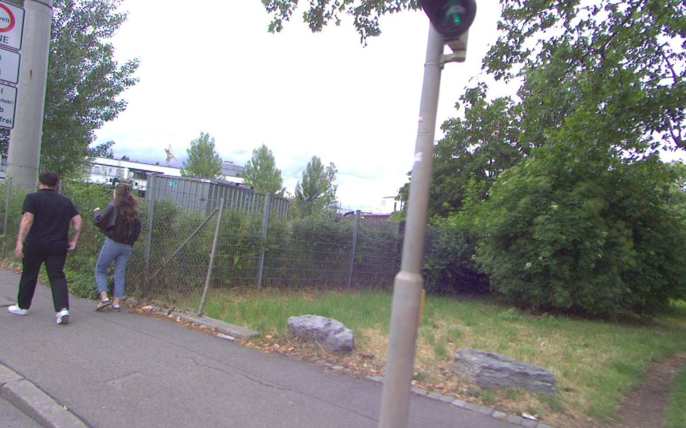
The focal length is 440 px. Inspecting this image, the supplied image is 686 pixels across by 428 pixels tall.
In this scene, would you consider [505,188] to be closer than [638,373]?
No

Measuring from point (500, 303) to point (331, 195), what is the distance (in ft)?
131

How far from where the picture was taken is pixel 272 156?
177 ft

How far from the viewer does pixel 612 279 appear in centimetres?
1007

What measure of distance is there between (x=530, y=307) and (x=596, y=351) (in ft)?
18.7

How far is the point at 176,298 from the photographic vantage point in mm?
6964

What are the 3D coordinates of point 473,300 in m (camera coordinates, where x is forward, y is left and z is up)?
(12.85, -3.90, -2.50)

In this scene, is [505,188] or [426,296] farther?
[505,188]

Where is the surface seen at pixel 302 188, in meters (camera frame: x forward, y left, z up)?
(57.62, 5.22, 3.16)

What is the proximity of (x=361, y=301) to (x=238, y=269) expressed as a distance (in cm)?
259

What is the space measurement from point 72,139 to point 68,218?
10.9m

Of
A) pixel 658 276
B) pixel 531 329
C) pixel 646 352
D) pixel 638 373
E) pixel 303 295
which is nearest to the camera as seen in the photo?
pixel 638 373

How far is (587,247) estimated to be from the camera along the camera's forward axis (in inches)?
390

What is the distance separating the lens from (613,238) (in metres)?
10.4

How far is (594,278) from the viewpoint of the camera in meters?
10.2

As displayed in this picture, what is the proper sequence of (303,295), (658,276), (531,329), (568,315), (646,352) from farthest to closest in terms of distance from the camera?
1. (568,315)
2. (658,276)
3. (303,295)
4. (531,329)
5. (646,352)

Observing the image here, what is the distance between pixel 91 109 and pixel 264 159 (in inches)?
1526

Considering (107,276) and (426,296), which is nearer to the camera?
(426,296)

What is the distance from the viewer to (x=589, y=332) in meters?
8.52

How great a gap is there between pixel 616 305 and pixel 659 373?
4731 millimetres

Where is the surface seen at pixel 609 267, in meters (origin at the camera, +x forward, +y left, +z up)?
(10.28, -6.41, -1.24)

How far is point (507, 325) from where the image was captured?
860 cm

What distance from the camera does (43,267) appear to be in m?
5.11
